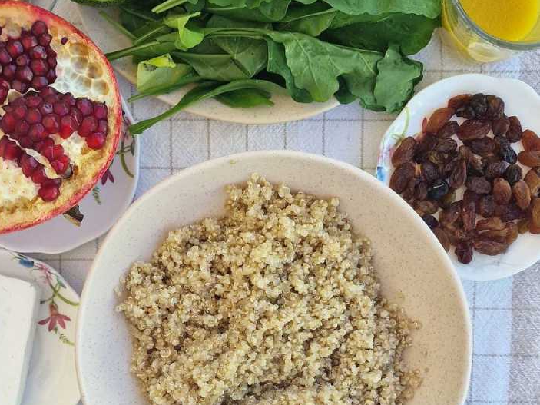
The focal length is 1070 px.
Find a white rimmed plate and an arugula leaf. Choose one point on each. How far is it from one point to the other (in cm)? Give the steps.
White rimmed plate: pixel (90, 206), depth ~ 62.9 cm
Arugula leaf: pixel (198, 97), depth ~ 61.0 cm
Difference across the image ~ 9.0 cm
Depth difference = 62.9 - 61.0 = 1.9 cm
Total distance = sqrt(difference across the image**2 + depth difference**2) = sqrt(9.0**2 + 1.9**2) = 9.2 cm
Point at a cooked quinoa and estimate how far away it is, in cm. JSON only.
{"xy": [267, 340], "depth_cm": 56.0}
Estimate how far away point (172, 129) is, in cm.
64.4
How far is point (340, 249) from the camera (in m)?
0.575
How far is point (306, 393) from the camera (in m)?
0.557
